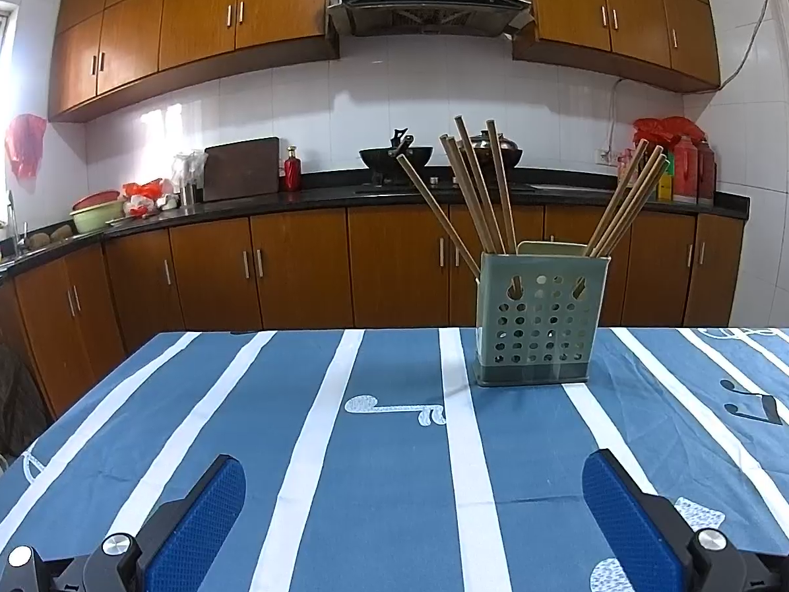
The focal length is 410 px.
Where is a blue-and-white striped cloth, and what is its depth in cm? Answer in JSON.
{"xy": [417, 585], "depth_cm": 21.1}
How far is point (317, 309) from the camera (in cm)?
158.6
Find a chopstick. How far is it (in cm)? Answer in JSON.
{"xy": [472, 156], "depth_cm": 31.9}
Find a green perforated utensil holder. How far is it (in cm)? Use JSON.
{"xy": [541, 296], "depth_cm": 39.1}
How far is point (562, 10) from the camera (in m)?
1.300
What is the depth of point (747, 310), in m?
1.570
